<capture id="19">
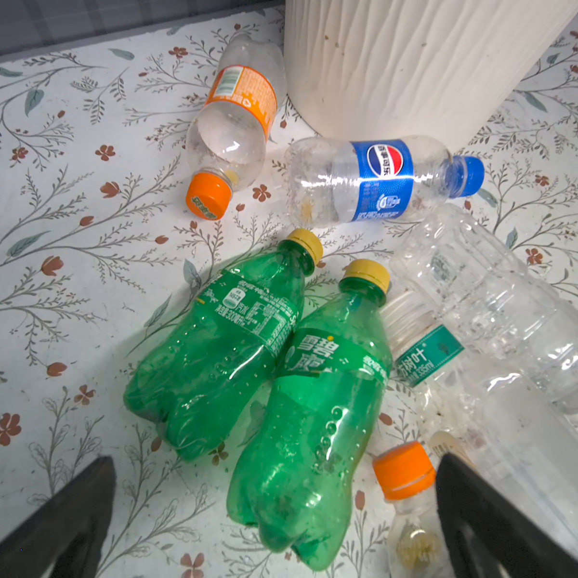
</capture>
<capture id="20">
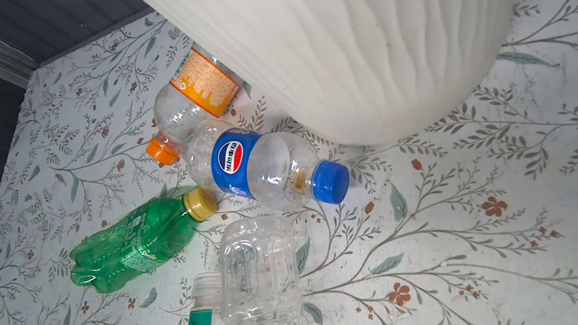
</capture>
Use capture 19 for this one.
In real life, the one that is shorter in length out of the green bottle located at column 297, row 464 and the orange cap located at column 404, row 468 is the orange cap.
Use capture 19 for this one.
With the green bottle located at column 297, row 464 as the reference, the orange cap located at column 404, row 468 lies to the right in the picture.
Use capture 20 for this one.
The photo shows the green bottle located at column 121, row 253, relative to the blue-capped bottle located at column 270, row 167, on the left.
